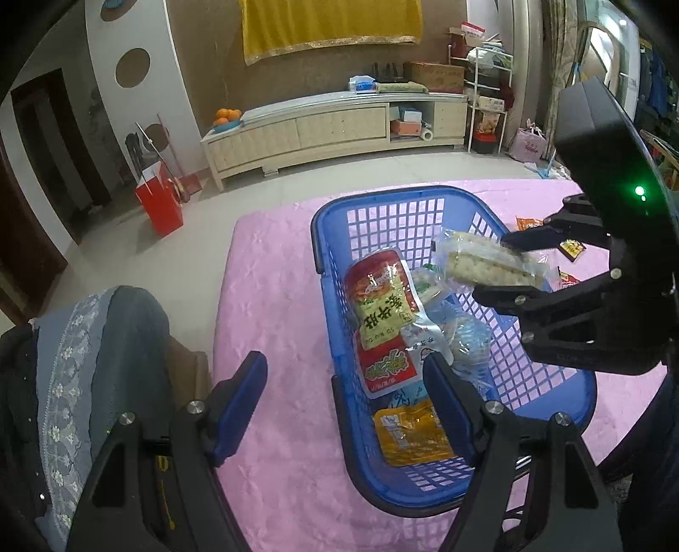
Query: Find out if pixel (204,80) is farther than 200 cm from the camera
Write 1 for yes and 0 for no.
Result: 0
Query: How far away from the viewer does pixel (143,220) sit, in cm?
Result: 143.6 cm, roughly.
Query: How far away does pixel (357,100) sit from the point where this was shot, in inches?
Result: Somewhere near 47.8 in.
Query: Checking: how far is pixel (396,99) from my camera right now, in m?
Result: Looks like 1.236 m.
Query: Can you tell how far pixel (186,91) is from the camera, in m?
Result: Pixel (186,91) sits about 1.120 m away.
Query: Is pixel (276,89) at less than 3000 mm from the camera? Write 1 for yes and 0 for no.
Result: 1
